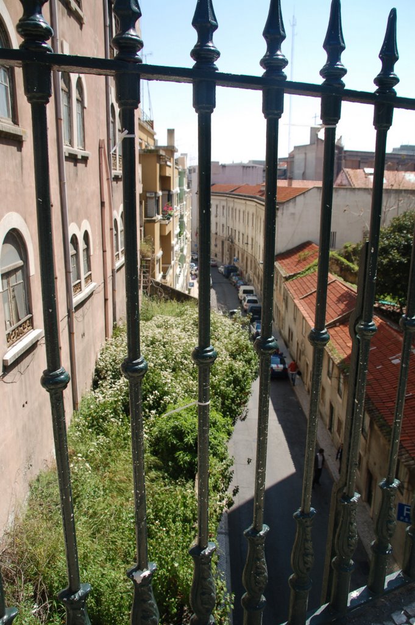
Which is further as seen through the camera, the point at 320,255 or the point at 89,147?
the point at 89,147

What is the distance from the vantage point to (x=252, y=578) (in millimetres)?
2059

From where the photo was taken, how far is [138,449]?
1799 mm

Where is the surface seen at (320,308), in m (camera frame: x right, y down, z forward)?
(0.47, -0.02, 2.06)

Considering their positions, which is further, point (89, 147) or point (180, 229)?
point (180, 229)

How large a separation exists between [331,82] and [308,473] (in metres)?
1.61

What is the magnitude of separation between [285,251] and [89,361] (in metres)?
18.5

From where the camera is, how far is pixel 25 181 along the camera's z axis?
7.80m

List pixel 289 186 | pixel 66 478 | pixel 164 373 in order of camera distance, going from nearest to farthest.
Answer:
1. pixel 66 478
2. pixel 164 373
3. pixel 289 186

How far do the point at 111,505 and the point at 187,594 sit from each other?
1728 millimetres

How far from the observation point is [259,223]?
1048 inches

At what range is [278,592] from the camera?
9945 millimetres

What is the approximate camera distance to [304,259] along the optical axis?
25734mm

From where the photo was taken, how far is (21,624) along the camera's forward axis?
5.18 meters

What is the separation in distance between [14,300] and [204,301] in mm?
6513

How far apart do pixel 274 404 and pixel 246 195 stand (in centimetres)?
1877

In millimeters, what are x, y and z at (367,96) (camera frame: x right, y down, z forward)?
(647, -870, 2012)

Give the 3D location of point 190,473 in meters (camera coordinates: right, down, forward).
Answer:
(-0.31, 2.90, 8.98)

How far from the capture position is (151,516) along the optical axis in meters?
7.20

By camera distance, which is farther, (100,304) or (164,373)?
(100,304)

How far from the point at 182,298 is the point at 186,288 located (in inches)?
738

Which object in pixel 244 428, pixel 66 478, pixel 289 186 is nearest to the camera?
pixel 66 478

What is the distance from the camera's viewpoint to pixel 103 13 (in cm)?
1295
